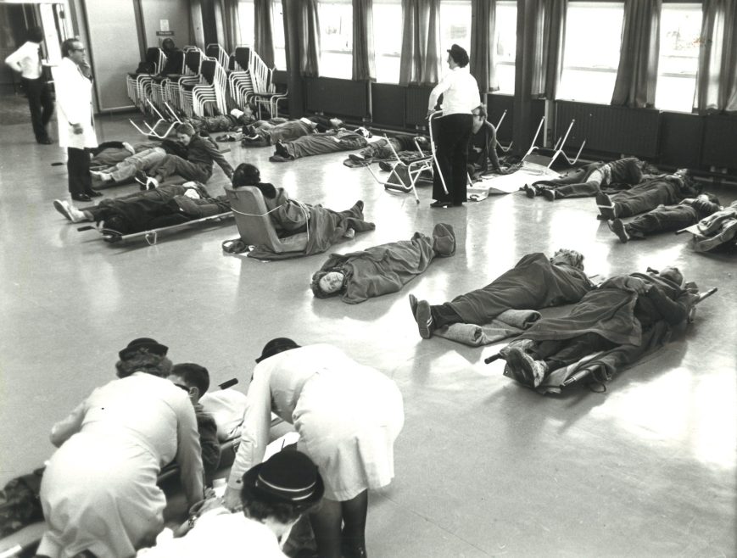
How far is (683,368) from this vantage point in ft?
14.7

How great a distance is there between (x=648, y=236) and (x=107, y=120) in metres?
10.5

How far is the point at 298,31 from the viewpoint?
13273 millimetres

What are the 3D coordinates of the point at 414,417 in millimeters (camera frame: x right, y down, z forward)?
(241, 730, 4004)

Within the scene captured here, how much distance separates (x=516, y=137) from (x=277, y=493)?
345 inches

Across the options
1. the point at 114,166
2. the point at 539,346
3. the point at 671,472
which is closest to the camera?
the point at 671,472

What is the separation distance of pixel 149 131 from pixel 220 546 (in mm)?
11508

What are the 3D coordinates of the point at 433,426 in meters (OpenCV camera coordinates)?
(0.34, 0.76, 3.92)

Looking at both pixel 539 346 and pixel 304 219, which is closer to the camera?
pixel 539 346

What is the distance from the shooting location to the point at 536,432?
385 cm

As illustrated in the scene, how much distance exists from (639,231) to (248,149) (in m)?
6.33

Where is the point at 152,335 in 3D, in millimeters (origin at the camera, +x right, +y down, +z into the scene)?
(-1448, 378, 5094)

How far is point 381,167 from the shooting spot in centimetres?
990

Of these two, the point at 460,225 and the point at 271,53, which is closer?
the point at 460,225

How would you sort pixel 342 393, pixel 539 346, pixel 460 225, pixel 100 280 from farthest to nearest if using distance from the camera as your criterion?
pixel 460 225 > pixel 100 280 > pixel 539 346 > pixel 342 393

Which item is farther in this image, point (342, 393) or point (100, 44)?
point (100, 44)

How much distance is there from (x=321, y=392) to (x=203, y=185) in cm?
647

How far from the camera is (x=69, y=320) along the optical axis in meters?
5.35

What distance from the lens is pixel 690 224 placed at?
7.13 m

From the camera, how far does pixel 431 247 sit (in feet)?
20.7

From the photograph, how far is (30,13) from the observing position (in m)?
14.0

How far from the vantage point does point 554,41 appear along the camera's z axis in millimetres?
9797

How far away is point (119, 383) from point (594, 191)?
6655mm
